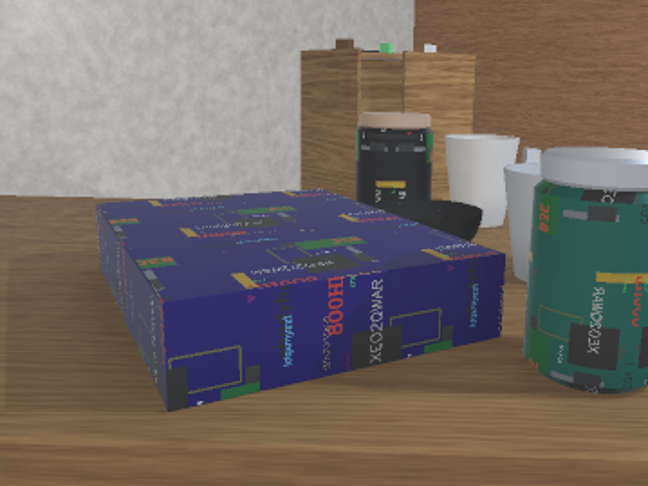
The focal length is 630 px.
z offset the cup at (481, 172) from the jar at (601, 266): 370 millimeters.
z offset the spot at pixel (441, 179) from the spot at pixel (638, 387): 1728 millimeters.
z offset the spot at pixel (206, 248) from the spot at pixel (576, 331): 80 millimeters.
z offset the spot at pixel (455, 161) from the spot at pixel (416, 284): 328 millimeters.
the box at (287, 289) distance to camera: 313 millimeters.
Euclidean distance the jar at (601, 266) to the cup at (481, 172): 382 millimeters.
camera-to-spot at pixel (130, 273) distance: 372 millimeters.
